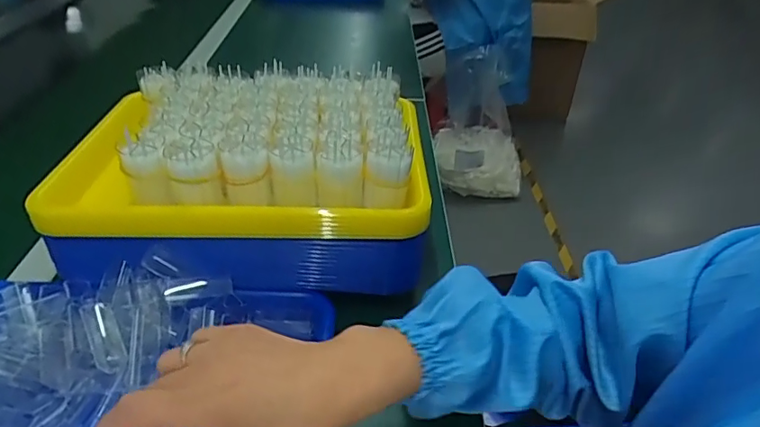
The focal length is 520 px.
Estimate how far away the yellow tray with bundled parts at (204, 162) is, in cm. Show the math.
Endpoints: (25, 200), (431, 205)
Actual size: about 39.1 cm
Size in pixels = sqrt((431 - 25)^2 + (205 - 200)^2) = 406 px
Depth = focal length * actual size / size in pixels = 520 * 39.1 / 406 = 50.1 cm
